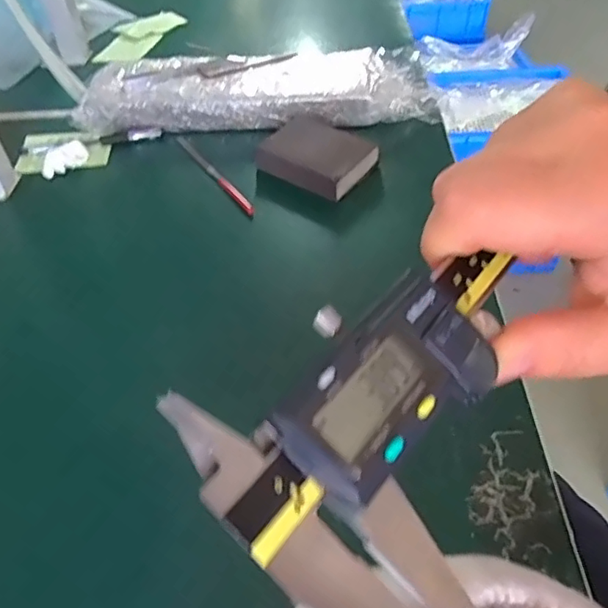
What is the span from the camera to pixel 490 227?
15.9cm

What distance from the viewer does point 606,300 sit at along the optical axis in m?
0.17

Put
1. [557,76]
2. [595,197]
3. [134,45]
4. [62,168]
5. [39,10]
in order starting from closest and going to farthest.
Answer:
[595,197], [62,168], [39,10], [134,45], [557,76]

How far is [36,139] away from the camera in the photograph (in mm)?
603

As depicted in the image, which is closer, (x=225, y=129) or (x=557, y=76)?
(x=225, y=129)

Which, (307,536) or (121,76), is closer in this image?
(307,536)

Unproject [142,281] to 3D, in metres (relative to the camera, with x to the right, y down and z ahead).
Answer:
(-0.168, -0.023, 0.607)

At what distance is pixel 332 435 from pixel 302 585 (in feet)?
0.10

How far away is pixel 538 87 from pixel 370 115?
2.786ft

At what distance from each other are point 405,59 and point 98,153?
0.34 m

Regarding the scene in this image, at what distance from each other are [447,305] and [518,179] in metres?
0.04

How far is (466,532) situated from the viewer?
32.1 centimetres

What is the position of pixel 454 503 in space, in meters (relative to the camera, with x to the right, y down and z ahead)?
(0.085, 0.113, 0.331)

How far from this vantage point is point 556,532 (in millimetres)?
317

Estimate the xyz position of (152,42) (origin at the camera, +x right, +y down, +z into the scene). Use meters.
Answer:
(-0.207, -0.357, 0.797)

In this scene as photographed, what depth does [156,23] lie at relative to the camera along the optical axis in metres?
0.81

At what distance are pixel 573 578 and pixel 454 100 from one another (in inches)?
45.02

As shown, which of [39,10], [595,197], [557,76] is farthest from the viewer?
[557,76]

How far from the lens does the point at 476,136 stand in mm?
1195

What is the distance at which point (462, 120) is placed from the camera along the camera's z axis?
4.073 feet

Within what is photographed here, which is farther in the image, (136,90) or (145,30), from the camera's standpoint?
(145,30)

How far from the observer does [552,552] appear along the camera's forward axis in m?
0.31
